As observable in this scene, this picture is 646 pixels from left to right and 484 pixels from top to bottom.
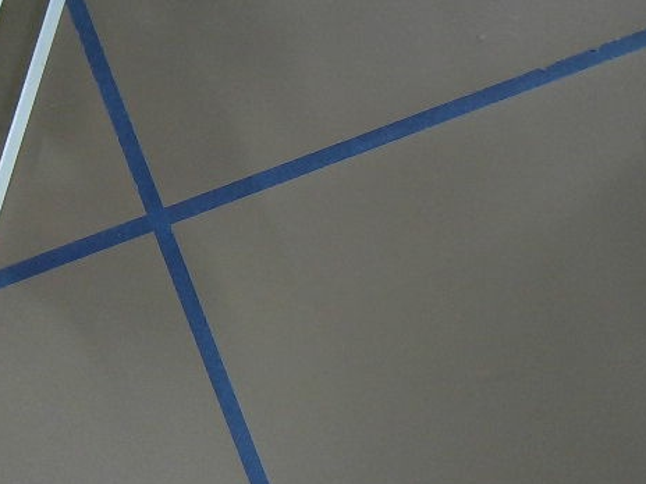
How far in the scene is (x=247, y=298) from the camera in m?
0.37

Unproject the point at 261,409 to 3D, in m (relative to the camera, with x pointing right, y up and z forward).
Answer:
(-0.035, -0.095, 0.367)

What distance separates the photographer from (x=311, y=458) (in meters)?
0.37

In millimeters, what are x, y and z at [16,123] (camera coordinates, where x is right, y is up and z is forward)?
(-166, 64, 355)

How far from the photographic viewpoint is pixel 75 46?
1.190ft

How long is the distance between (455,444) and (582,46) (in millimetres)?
240

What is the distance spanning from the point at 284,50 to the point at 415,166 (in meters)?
0.10

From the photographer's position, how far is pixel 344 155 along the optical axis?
0.37 metres

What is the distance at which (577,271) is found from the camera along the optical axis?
368 mm

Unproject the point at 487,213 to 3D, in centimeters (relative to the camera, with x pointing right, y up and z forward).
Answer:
(9.4, 1.6, 36.7)

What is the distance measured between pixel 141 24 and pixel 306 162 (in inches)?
4.70

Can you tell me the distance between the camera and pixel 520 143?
367 mm

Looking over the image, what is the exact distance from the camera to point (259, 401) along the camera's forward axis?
1.205 feet

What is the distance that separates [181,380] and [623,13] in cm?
32.8

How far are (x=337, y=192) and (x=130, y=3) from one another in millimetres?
156

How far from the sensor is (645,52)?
1.205ft

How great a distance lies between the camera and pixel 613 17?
367mm

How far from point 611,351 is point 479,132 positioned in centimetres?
14.8
